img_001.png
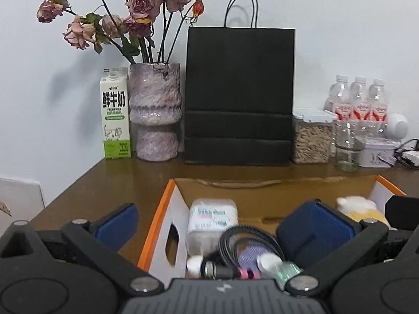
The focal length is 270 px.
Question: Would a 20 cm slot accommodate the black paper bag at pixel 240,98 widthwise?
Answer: No

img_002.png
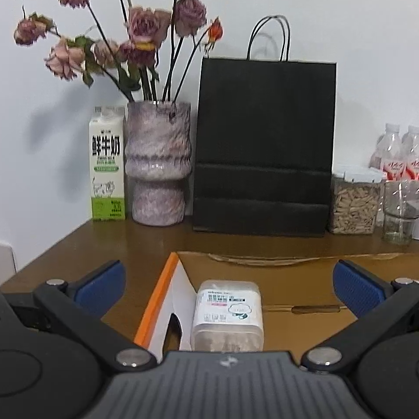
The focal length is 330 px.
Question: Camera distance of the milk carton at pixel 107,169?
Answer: That's 62.4 cm.

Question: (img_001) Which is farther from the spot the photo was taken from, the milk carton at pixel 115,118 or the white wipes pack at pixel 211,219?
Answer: The more distant is the milk carton.

